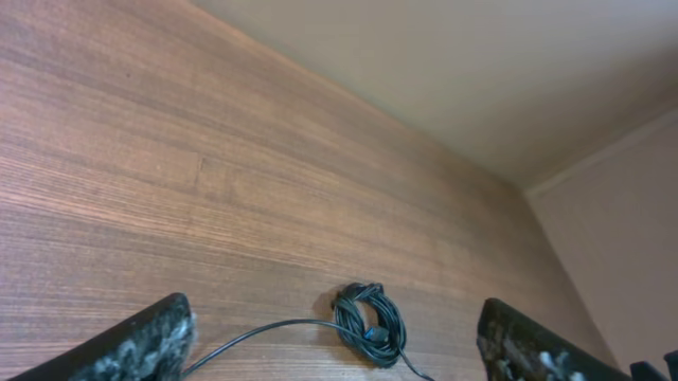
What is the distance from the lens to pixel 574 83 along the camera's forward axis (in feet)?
2.371

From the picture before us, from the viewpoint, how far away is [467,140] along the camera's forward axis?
0.826 meters

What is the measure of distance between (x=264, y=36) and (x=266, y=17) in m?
0.031

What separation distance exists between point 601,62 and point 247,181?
0.747 meters

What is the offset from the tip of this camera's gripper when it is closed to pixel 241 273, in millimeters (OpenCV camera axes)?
(-89, 41, 218)

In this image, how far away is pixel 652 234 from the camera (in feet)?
2.562

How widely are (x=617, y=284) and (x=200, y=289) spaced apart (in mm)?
941

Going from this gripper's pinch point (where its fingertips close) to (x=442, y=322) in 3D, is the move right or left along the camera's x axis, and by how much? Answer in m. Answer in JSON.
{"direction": "right", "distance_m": 0.138}

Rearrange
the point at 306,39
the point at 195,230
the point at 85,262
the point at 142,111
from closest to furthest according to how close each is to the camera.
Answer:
the point at 85,262 → the point at 195,230 → the point at 142,111 → the point at 306,39

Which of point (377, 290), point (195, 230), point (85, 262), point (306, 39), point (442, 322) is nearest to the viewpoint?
point (85, 262)

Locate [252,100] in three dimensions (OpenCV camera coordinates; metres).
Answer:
(-0.117, -0.123, 0.460)

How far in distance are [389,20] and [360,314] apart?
1.514ft

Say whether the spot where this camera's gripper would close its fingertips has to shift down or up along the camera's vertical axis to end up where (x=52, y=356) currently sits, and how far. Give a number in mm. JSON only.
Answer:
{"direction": "down", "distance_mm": 66}

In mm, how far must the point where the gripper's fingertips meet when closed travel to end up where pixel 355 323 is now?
259

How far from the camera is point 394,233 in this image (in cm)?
49.9

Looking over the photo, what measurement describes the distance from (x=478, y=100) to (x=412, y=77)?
0.169 meters

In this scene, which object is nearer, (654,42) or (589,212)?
(654,42)

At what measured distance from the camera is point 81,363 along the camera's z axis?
57 millimetres

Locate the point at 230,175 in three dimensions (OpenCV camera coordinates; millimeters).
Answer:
(-117, -18, 367)

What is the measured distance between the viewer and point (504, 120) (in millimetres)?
786

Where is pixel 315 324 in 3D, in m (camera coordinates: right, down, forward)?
(-0.024, 0.129, 0.333)

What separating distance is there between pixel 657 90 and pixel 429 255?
27.95 inches

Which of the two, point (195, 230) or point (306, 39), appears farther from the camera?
point (306, 39)

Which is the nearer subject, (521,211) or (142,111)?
(142,111)

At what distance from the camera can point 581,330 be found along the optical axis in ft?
2.444

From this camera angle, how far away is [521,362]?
7.6 cm

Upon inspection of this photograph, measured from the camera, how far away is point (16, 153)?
9.88 inches
